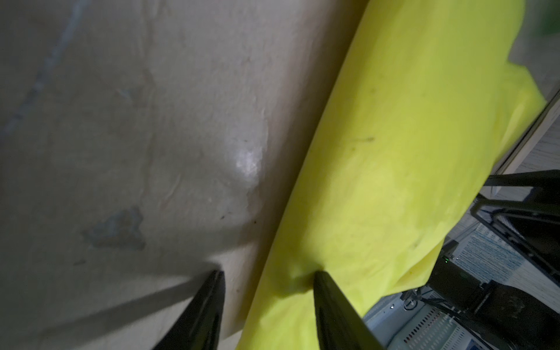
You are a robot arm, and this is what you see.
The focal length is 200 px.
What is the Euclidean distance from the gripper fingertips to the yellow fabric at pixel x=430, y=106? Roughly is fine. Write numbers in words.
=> Four inches
